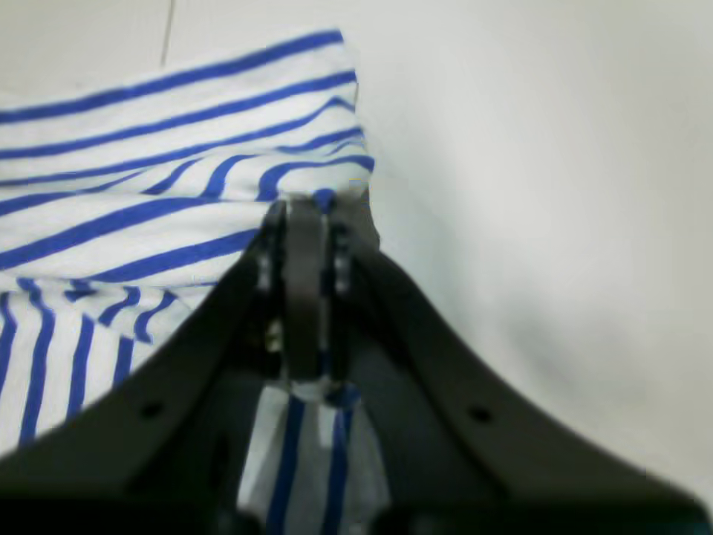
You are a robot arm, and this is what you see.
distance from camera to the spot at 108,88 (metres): 0.18
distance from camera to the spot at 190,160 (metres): 0.17
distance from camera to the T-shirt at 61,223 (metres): 0.16
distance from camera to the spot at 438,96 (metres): 0.18
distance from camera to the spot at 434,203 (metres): 0.17
